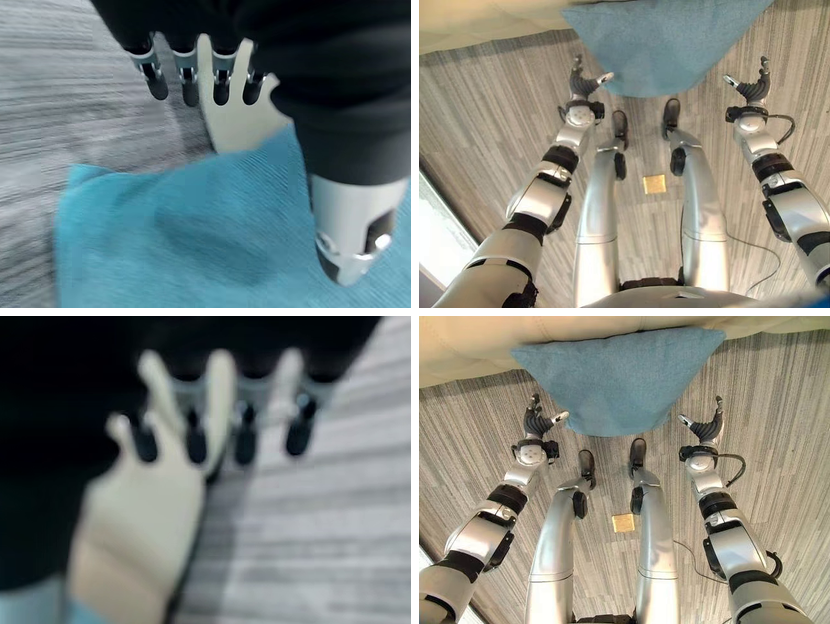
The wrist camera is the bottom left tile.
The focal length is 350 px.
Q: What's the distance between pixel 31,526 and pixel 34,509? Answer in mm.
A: 4 mm.
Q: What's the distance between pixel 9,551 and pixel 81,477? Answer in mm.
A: 22 mm.
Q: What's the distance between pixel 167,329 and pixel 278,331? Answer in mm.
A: 25 mm.
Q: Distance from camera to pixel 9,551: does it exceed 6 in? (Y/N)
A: N.
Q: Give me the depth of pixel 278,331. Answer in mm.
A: 78 mm.
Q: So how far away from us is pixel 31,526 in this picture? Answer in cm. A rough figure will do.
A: 7 cm.
